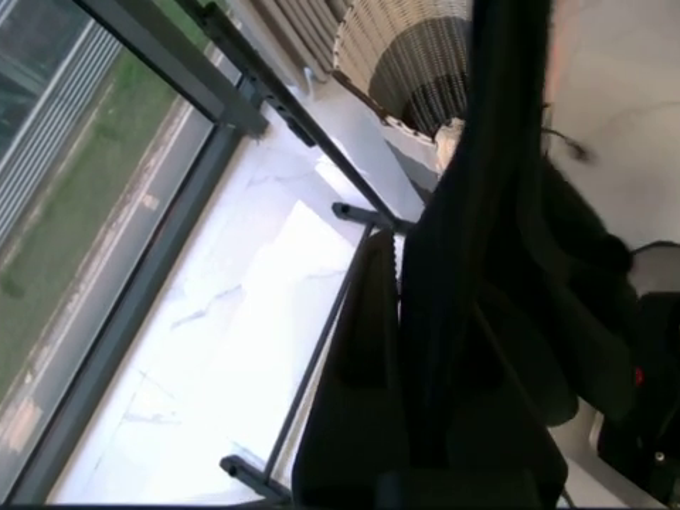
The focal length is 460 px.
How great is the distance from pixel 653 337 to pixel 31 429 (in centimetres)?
160.7

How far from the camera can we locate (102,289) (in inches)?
56.16

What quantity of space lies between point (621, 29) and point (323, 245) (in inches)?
37.76

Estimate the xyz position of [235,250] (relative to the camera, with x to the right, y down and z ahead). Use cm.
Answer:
(-31.1, -1.4, 140.4)

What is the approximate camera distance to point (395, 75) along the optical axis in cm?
107.9

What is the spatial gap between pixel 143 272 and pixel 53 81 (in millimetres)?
578

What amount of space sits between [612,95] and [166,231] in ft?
4.313

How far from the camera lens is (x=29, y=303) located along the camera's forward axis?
4.158 ft

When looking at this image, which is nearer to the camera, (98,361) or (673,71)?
(673,71)

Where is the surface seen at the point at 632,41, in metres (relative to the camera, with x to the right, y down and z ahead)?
(0.739, -0.540, 1.126)

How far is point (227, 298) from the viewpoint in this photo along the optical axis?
4.456ft

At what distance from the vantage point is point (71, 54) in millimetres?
1160

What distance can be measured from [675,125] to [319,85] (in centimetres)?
99.4

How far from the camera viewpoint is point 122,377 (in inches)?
55.73

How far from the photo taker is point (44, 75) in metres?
1.128

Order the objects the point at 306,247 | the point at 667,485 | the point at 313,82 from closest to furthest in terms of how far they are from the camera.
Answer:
the point at 667,485 → the point at 306,247 → the point at 313,82

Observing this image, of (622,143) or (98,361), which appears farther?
(98,361)

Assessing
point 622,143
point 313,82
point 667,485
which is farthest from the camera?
point 313,82

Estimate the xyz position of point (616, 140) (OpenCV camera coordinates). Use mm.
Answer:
(660, -272, 1066)

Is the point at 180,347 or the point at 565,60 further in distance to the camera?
the point at 180,347

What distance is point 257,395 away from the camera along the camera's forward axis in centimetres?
121.9

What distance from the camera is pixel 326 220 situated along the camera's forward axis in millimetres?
1311

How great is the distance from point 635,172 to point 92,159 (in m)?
1.376
